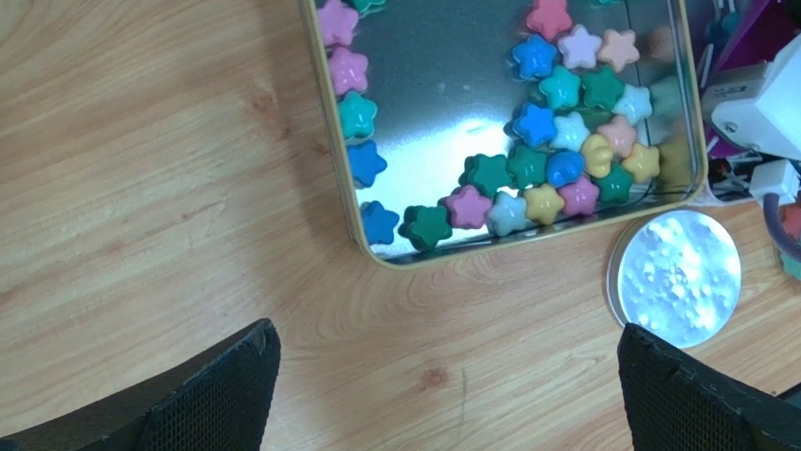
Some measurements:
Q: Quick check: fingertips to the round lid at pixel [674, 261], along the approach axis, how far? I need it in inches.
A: 6.1 inches
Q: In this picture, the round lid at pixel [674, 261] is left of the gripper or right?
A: right
